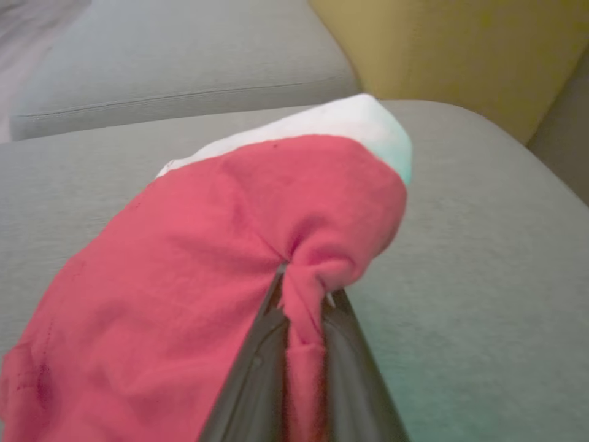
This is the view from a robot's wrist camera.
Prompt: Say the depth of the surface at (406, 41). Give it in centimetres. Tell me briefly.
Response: 42.1cm, roughly.

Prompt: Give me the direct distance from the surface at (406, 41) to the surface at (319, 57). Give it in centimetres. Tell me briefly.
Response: Somewhere around 13.6cm.

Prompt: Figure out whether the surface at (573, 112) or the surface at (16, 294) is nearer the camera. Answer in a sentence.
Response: Pretty sure it's the surface at (16, 294).

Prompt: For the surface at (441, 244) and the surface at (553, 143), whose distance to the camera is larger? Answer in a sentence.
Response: The surface at (553, 143) is deeper.

